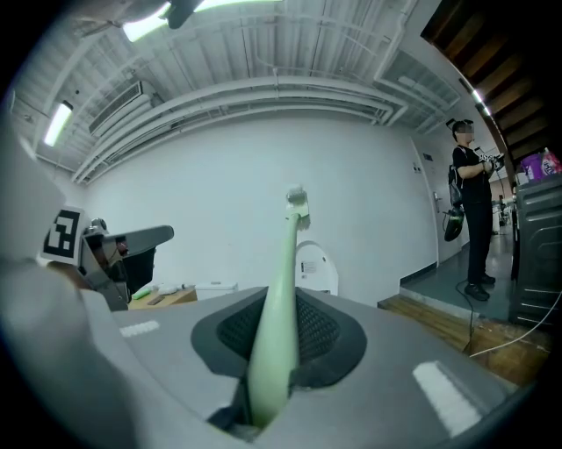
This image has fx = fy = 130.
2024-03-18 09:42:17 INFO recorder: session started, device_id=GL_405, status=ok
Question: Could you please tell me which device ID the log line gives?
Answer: GL_405

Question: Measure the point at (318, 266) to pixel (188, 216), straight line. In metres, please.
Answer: about 1.36 meters

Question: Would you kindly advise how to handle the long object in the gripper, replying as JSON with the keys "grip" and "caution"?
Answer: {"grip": "Hold it firmly but gently around the thicker end nearest the camera", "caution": "Move slowly so the far end does not knock into anything"}

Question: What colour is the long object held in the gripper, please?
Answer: Pale green

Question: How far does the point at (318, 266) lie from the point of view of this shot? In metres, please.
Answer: about 1.09 meters

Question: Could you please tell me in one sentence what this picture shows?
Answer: A wide-angle view from a gripper shows it holding a long, slender object in a white-walled room with exposed ceiling pipes, while a person stands off to the right.

